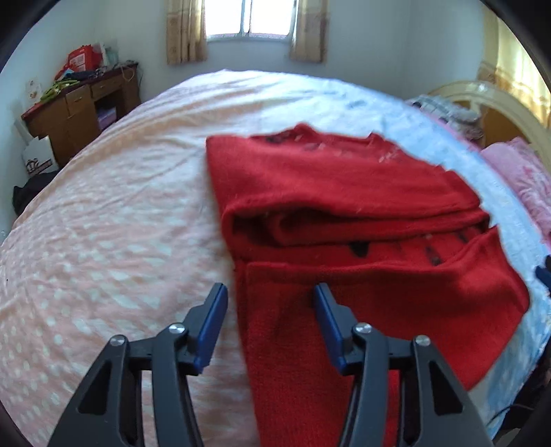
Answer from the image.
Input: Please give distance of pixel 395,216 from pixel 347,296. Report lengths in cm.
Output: Roughly 10.3 cm.
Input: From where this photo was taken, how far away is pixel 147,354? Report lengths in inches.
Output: The depth is 2.4 in.
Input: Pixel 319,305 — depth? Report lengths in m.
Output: I'd estimate 0.101 m.
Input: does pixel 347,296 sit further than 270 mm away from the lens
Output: nope
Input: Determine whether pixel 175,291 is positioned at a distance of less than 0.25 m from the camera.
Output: yep
